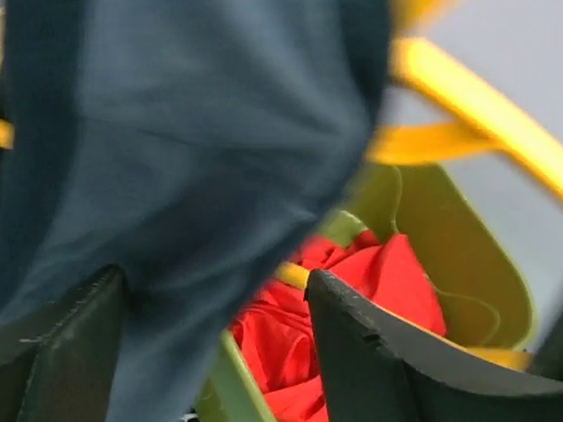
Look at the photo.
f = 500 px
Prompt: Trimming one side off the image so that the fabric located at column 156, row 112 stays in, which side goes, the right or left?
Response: Right

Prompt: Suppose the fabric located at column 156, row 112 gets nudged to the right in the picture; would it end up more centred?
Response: Yes

